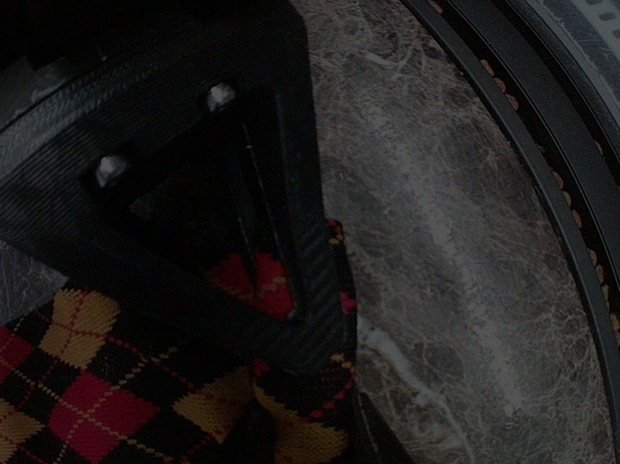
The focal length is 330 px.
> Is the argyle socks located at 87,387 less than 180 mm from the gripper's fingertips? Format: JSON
{"value": true}
